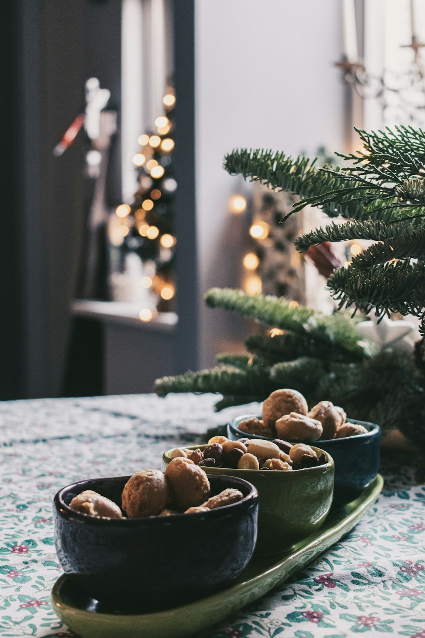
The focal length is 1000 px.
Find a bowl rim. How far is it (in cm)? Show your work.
Location: (148, 520)
Edge pixels: (55, 508), (257, 499)
Apparent span = √((257 - 55)² + (508 - 499)²) = 202 px
True span ≈ 10.5 cm
Depth = focal length × true span / apparent span = 1000 × 10.5 / 202 = 52.0 cm
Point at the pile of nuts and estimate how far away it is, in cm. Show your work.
Location: (159, 494)
Edge pixels: (69, 506), (237, 489)
Apparent span = √((237 - 69)² + (506 - 489)²) = 169 px
True span ≈ 9.1 cm
Depth = focal length × true span / apparent span = 1000 × 9.1 / 169 = 53.8 cm
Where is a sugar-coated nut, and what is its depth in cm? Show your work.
Location: (95, 505)
Edge pixels: (72, 499), (122, 513)
Apparent span = √((122 - 72)² + (513 - 499)²) = 52 px
True span ≈ 2.7 cm
Depth = focal length × true span / apparent span = 1000 × 2.7 / 52 = 51.9 cm
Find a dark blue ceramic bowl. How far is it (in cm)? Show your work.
Location: (155, 548)
Edge pixels: (57, 552), (254, 543)
Apparent span = √((254 - 57)² + (552 - 543)²) = 197 px
True span ≈ 10.2 cm
Depth = focal length × true span / apparent span = 1000 × 10.2 / 197 = 51.8 cm
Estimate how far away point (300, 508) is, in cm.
59.9
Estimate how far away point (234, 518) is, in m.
0.523
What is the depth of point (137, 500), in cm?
53.6
